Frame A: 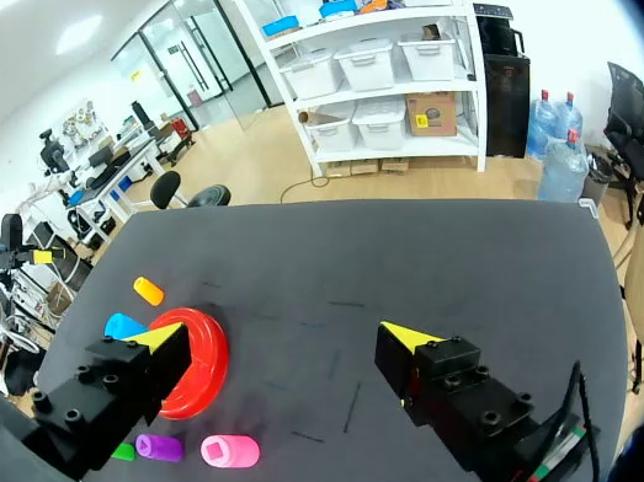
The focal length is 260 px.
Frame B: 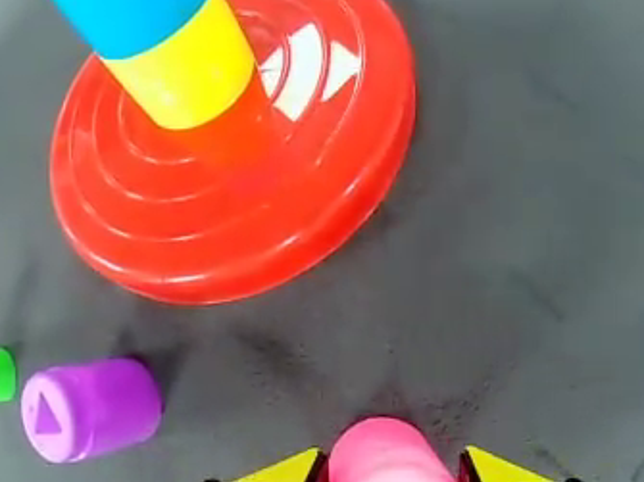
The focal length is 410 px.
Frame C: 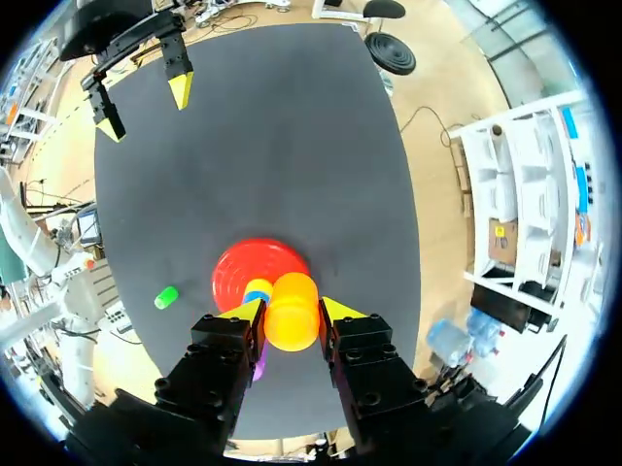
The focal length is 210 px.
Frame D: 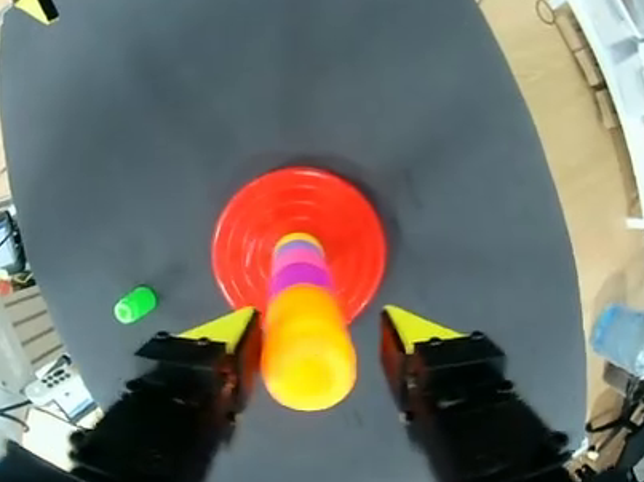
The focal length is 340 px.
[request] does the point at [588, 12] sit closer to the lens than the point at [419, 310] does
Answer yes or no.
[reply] no
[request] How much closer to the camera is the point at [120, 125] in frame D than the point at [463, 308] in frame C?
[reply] 0.9 meters
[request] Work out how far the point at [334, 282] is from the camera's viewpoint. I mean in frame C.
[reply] 0.4 meters
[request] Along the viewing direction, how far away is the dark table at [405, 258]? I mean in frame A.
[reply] 0.3 meters
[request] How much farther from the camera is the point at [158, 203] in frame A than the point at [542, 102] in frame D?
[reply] 0.2 meters
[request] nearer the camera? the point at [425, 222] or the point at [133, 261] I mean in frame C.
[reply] the point at [133, 261]
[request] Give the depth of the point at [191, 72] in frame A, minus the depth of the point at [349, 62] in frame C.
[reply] 2.8 meters
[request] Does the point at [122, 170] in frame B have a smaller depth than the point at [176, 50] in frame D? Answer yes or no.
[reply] yes
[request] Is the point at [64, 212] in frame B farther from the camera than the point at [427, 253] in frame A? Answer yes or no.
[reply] no
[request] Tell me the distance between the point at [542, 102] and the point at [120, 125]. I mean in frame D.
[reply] 1.3 meters
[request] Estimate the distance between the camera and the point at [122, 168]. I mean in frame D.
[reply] 0.3 meters
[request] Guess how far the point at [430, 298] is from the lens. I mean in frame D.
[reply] 0.4 meters
